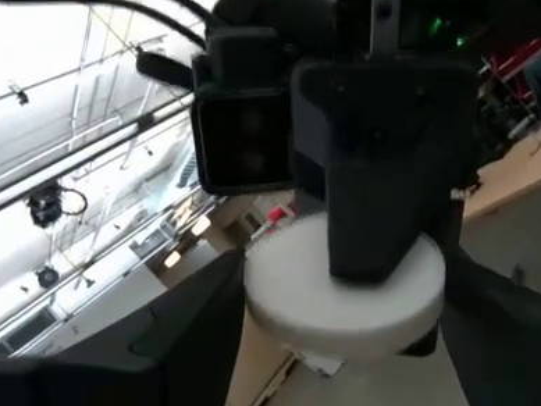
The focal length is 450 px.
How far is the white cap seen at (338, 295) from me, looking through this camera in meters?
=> Depth: 0.10 metres.
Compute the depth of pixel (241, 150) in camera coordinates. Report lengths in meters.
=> Pixel (241, 150) sits about 0.20 metres away.
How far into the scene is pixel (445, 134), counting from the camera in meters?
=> The depth is 0.13 metres.
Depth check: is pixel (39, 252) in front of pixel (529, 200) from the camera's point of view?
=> No
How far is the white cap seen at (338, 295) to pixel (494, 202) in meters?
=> It's about 2.20 metres.
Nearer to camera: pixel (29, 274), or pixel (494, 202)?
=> The closer one is pixel (494, 202).
